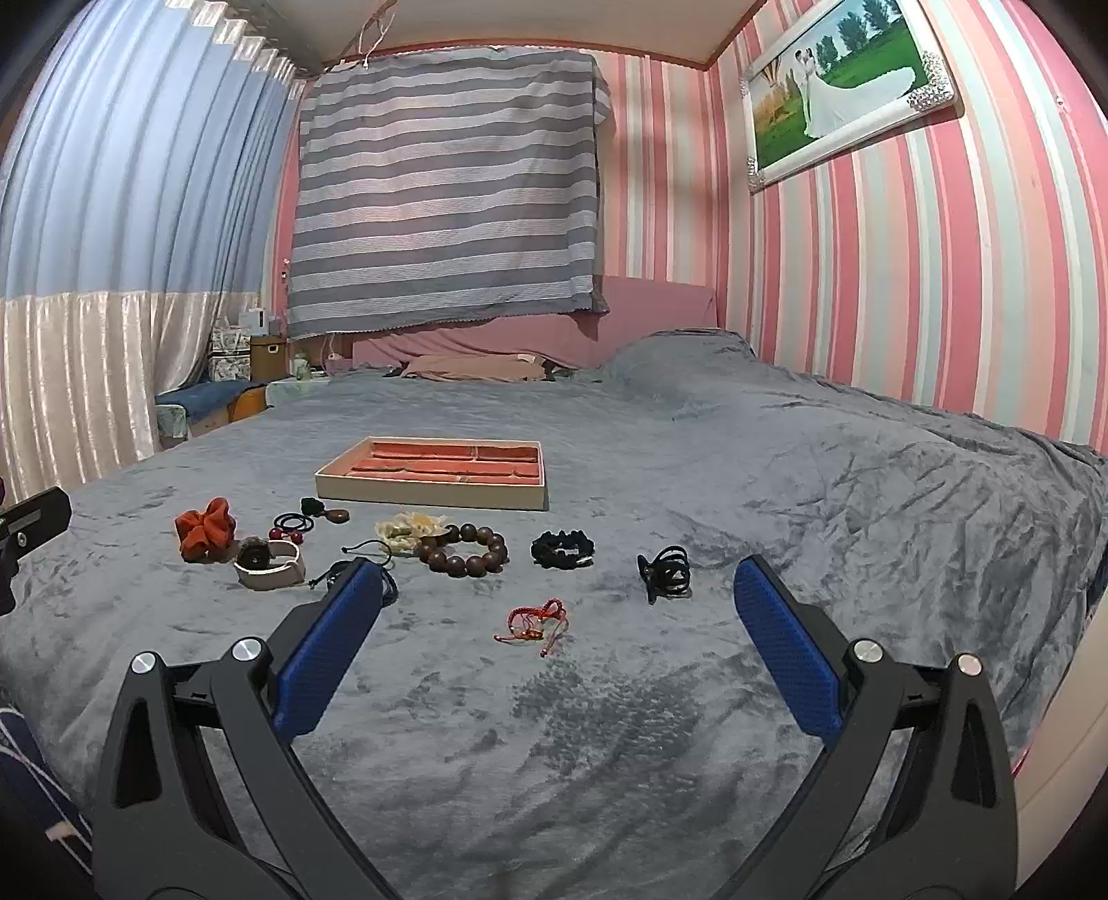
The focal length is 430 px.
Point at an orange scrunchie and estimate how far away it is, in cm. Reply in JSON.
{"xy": [205, 529], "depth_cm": 34.4}
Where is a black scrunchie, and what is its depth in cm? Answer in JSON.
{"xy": [563, 548], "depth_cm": 46.3}
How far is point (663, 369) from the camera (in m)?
1.586
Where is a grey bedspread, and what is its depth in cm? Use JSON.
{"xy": [623, 726], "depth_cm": 22.9}
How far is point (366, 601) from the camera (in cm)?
10.0
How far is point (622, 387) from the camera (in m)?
1.703
